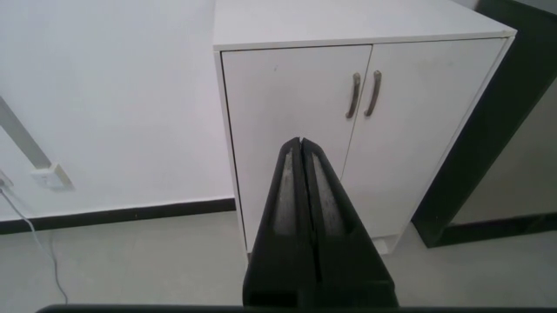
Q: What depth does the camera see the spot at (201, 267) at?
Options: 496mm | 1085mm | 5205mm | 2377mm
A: 1085mm
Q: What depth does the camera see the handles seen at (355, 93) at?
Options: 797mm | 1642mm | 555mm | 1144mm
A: 555mm
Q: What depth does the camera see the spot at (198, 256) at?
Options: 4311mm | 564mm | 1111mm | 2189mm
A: 1111mm
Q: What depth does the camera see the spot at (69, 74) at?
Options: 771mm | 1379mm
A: 771mm
